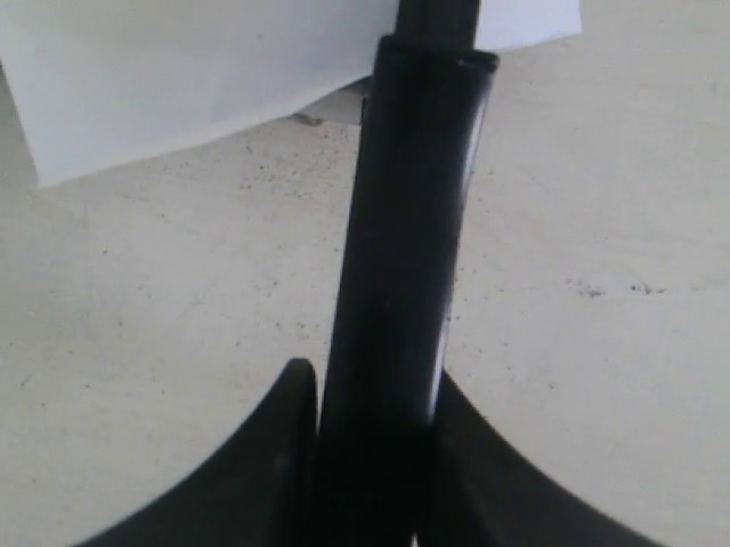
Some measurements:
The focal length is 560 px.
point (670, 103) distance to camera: 16.1 cm
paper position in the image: (171, 80)
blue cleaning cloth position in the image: not in view
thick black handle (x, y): (411, 229)
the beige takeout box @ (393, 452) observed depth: not found
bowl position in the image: not found
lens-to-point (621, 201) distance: 16.1 cm
